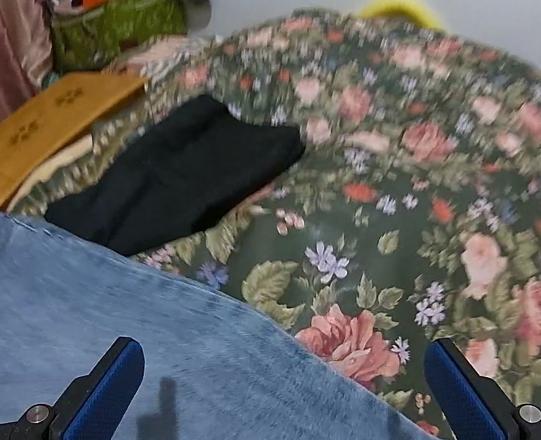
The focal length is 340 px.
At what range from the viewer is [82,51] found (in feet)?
4.17

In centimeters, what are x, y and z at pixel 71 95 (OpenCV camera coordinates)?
(-45.2, -29.2, 63.9)

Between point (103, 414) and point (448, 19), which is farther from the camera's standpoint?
point (448, 19)

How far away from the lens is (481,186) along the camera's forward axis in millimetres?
256

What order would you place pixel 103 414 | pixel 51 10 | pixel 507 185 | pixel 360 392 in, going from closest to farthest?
pixel 103 414 → pixel 360 392 → pixel 507 185 → pixel 51 10

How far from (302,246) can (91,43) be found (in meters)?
1.54

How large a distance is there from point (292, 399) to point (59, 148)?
0.57 meters

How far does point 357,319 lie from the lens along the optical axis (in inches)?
7.11

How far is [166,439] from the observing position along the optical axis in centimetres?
12.4

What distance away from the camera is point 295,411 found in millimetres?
143

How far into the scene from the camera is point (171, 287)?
0.18 m

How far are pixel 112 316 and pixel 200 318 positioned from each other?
5.4 cm

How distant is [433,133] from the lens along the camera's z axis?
340 millimetres

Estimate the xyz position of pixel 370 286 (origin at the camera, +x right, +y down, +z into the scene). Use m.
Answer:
(0.058, 0.038, 0.190)

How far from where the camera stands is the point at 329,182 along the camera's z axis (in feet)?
0.80

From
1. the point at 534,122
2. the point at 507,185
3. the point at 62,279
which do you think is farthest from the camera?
the point at 534,122

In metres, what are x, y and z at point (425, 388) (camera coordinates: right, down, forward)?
(0.092, 0.098, 0.166)

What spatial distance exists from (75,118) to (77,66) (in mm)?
1140

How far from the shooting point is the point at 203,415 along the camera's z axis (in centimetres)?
13.5

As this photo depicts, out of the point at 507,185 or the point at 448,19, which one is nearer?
the point at 507,185

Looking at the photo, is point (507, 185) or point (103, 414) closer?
point (103, 414)

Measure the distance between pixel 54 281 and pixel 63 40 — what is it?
1.68m

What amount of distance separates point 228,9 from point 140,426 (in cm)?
162.9
